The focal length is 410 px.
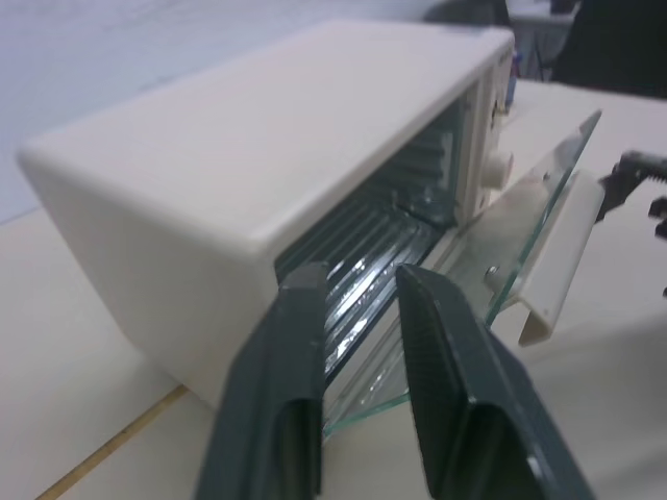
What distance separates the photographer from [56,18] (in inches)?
17.34

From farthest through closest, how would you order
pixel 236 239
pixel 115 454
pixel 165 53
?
1. pixel 165 53
2. pixel 115 454
3. pixel 236 239

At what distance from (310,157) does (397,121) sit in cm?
5.1

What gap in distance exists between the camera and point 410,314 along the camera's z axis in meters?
0.08

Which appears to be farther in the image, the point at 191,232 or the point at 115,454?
the point at 115,454

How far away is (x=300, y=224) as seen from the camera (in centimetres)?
14.6

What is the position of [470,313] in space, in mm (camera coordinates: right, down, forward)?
(24, 11, 71)

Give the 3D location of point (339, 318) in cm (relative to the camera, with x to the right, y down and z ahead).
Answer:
(0.4, 4.7, 29.3)

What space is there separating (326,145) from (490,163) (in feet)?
0.67

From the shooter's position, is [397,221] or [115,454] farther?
[397,221]

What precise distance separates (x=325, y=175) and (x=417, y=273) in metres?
0.09

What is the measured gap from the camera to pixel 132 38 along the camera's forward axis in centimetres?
49.7

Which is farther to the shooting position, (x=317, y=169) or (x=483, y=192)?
(x=483, y=192)

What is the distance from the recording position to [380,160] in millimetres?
182

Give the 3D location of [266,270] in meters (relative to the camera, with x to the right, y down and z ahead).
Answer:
(-0.022, 0.006, 0.137)

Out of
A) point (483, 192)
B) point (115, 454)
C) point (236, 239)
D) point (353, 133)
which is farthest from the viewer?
point (483, 192)

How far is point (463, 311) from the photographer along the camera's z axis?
0.233 feet

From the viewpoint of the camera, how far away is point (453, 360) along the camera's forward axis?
63mm

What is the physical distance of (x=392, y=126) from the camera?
0.19 meters

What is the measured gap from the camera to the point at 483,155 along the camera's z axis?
322 mm

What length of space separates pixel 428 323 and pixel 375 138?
130mm

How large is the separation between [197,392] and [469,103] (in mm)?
274
